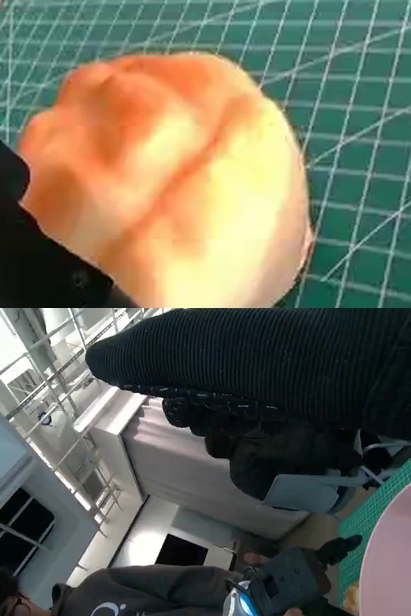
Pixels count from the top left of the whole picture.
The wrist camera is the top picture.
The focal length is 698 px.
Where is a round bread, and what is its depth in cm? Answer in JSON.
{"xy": [183, 184], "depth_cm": 15.0}
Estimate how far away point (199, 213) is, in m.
0.147
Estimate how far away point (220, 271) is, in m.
0.145
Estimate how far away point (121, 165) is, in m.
0.154
